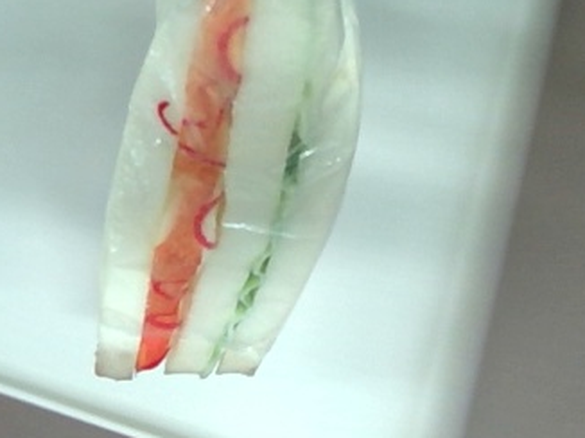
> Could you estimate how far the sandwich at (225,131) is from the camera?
0.126 m
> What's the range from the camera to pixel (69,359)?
0.261 m
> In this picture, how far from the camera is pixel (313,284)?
0.274 m
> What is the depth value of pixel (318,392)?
0.266 m
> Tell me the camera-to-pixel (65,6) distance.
0.288 m
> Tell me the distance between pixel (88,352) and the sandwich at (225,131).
0.166 m
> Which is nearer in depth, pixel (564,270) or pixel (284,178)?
pixel (284,178)
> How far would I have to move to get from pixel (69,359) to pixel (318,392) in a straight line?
0.096 m
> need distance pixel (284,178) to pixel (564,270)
0.188 m
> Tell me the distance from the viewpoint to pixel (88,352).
0.262 m
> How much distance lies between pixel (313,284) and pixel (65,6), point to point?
0.157 m
